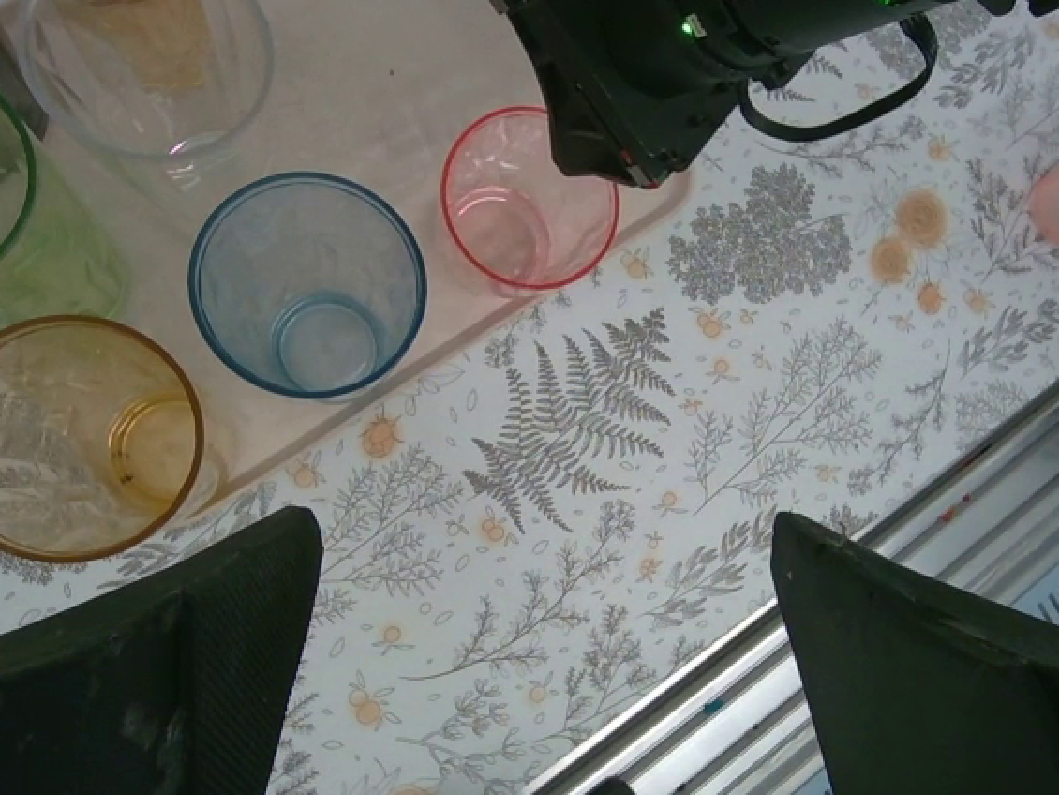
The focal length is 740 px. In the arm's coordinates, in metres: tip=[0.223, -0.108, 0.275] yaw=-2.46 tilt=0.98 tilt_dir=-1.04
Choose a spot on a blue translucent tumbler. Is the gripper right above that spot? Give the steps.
Blue translucent tumbler: pixel (306, 282)
Where the gripper would land: (442, 511)
Offset right in the image ≈ -0.075 m
Offset up in the image ≈ 0.117 m
Image right, in the arm's axes = (cos(yaw), sin(yaw)) = (cos(-2.46), sin(-2.46)) = (-0.777, -0.630)
Image up, in the arm's axes = (-sin(yaw), cos(yaw)) = (0.630, -0.777)
Move = offset right · image right + offset up · image up = -0.075 · (-0.777, -0.630) + 0.117 · (0.630, -0.777) = (0.132, -0.044) m
Target = tip + move = (0.223, -0.108) + (0.132, -0.044) = (0.355, -0.152) m
Distance to move = √(0.132² + (-0.044)²) = 0.139 m
Lined up (within 0.02 m)? 0.139 ≥ 0.02, so no
